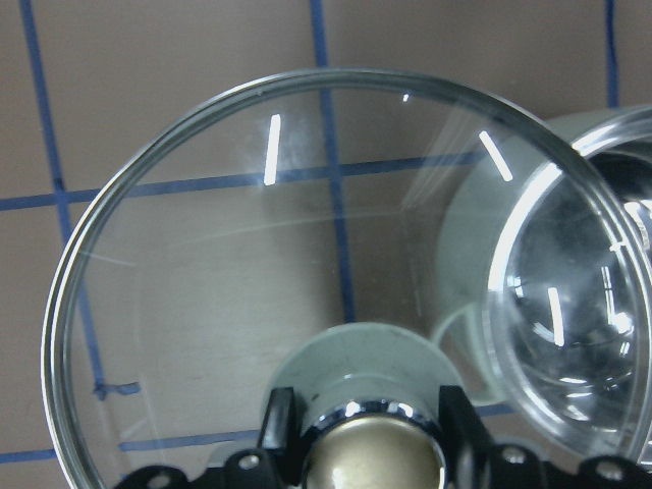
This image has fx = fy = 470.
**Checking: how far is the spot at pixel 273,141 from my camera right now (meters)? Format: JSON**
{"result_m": 0.41}

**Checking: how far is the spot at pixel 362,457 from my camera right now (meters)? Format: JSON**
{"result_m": 0.13}

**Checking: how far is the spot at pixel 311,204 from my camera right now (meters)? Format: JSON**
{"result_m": 0.42}

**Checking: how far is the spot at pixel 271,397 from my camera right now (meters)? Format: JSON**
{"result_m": 0.15}

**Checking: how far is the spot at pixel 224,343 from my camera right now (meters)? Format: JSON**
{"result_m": 0.43}

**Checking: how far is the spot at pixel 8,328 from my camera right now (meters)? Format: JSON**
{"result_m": 0.43}

